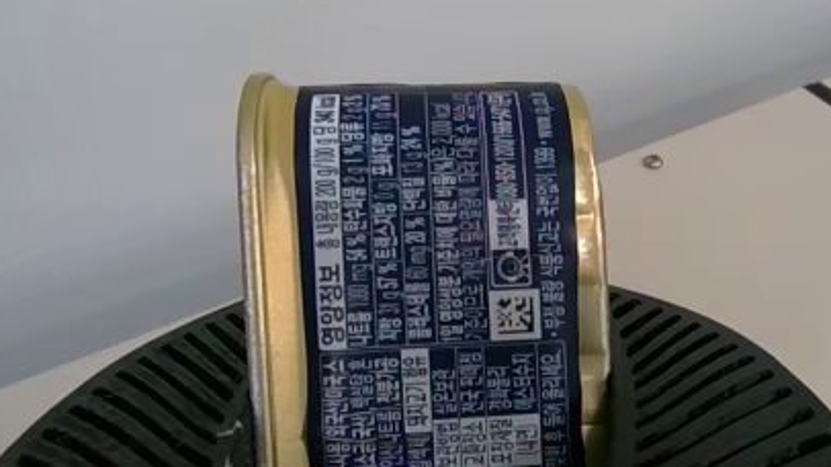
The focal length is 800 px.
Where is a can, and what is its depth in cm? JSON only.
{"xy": [426, 263], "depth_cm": 10.3}
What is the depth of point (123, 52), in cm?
39.5
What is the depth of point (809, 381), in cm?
42.2
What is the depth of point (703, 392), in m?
0.103
